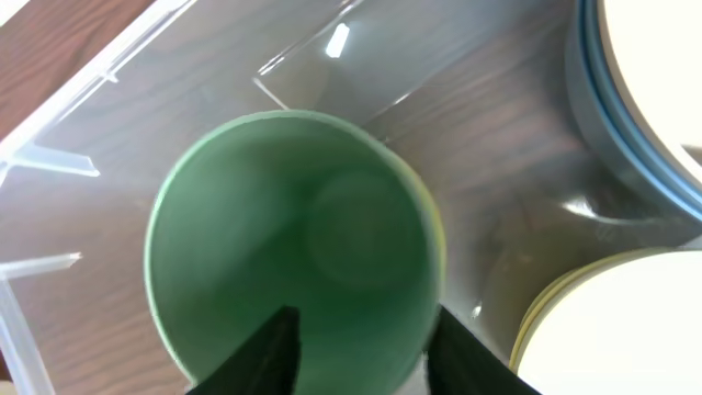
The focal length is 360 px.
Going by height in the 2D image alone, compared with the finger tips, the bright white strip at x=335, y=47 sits higher.
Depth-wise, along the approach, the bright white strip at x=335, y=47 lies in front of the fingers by 7 in.
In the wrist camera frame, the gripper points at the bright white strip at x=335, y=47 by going up.
